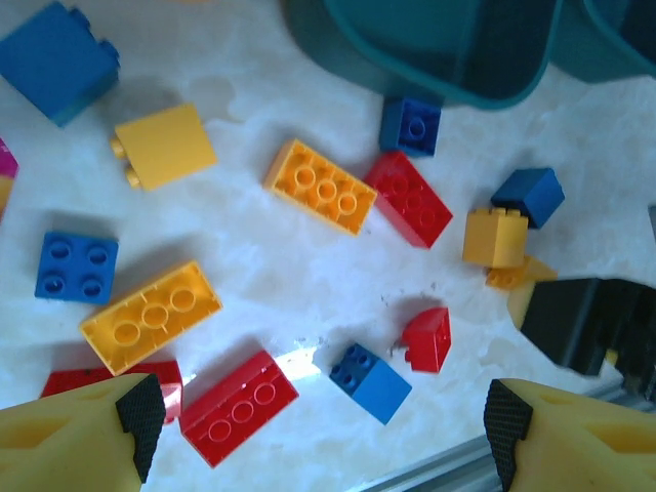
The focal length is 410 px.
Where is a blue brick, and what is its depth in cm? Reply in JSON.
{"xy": [78, 263], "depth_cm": 19.3}
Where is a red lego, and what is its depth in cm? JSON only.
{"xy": [227, 415], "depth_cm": 23.2}
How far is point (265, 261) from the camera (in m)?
0.253
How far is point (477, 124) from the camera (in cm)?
31.3
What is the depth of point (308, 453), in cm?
28.3
